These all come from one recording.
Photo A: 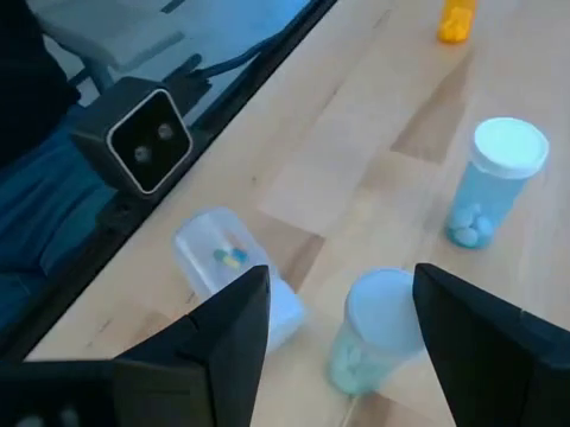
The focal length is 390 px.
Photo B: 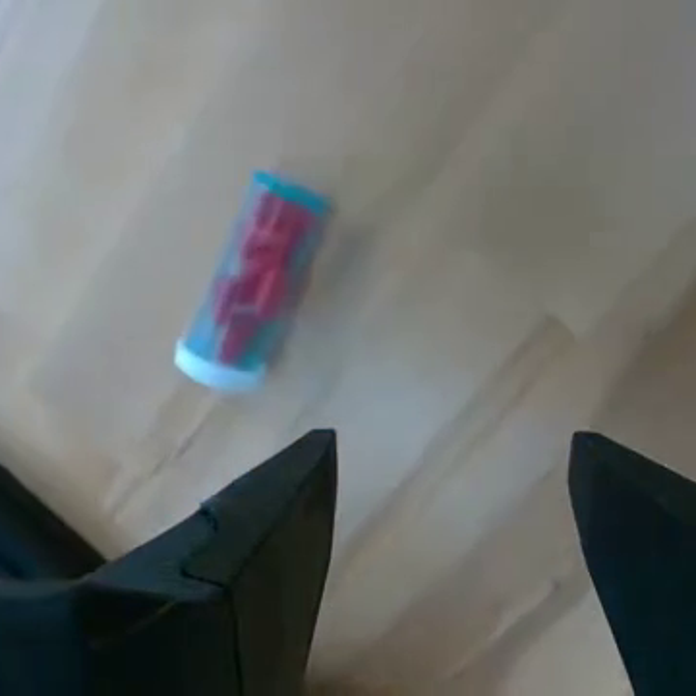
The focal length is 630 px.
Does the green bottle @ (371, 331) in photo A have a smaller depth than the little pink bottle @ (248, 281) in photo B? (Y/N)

Y.

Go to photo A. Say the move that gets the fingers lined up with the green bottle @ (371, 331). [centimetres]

right by 0.6 / down by 1.2

